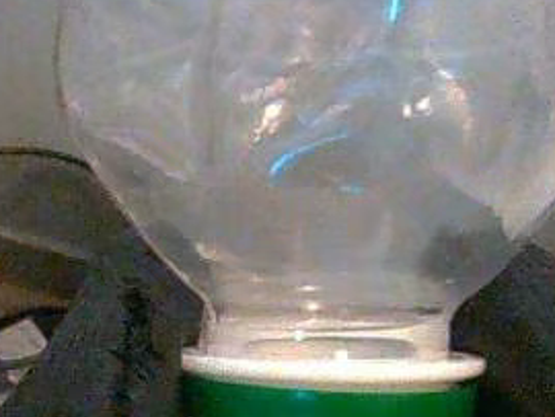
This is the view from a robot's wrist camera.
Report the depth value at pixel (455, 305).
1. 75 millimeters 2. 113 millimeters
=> 1. 75 millimeters
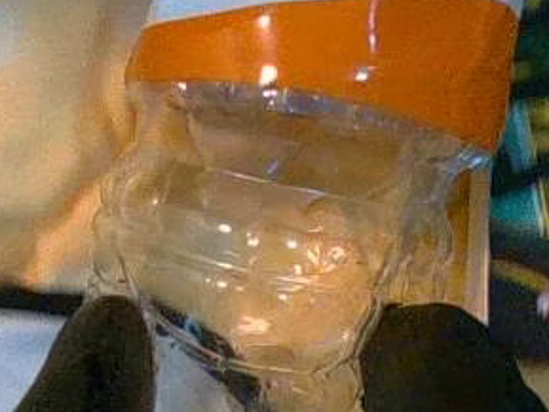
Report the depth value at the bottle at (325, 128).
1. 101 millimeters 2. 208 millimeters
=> 1. 101 millimeters
